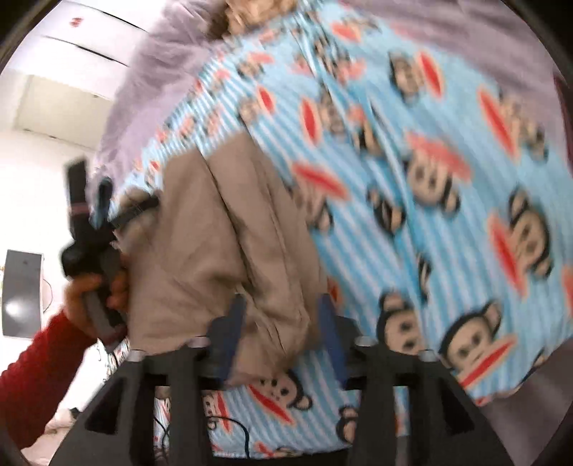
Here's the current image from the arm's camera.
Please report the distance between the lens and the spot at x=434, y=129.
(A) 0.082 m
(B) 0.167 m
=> (B) 0.167 m
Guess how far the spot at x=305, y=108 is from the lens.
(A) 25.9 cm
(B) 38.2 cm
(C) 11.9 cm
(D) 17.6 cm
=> (A) 25.9 cm
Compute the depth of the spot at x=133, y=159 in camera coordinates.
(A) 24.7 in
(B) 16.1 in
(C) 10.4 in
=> (A) 24.7 in
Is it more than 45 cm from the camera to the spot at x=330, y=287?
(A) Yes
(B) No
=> (B) No
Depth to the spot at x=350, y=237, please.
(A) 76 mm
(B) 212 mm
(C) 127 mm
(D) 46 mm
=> (B) 212 mm
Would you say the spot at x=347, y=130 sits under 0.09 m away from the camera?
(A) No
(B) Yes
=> (A) No
